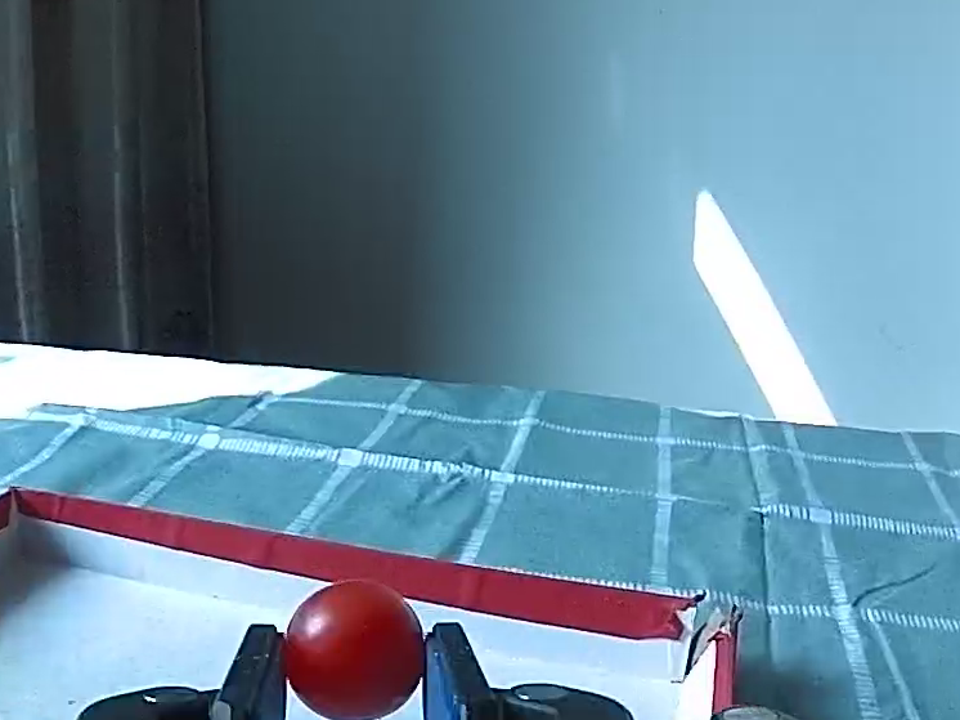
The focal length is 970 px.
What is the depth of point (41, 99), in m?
1.189
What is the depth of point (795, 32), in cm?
94.5
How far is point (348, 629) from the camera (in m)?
0.120
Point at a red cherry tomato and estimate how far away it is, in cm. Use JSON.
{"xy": [351, 651], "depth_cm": 11.9}
